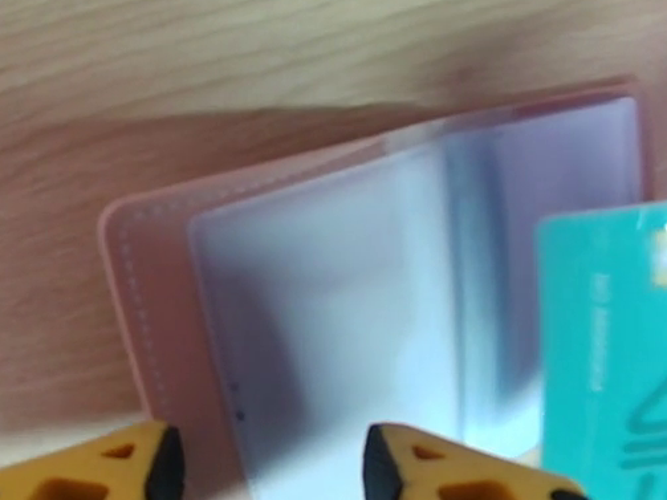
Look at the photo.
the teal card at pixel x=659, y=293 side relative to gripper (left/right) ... Right.
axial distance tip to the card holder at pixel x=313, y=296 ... 3 cm.
